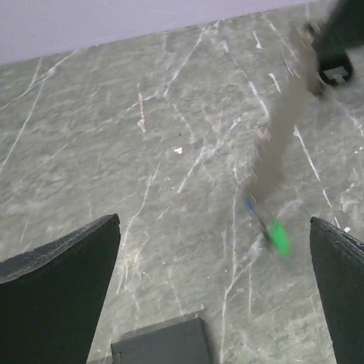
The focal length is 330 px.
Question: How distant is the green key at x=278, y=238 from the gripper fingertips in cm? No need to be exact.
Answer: 22 centimeters

